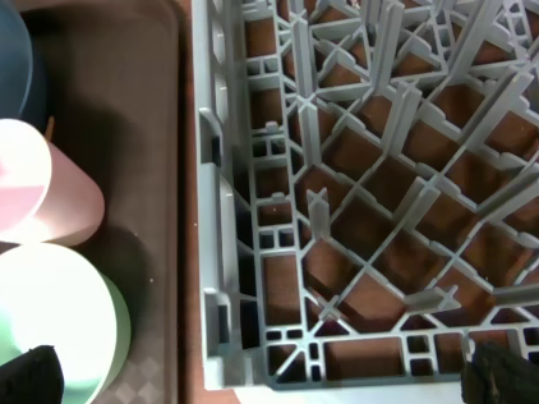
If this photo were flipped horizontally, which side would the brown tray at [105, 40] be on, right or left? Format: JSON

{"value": "right"}

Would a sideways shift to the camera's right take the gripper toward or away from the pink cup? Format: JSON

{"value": "away from"}

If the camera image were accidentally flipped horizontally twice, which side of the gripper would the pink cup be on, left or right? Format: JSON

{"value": "left"}

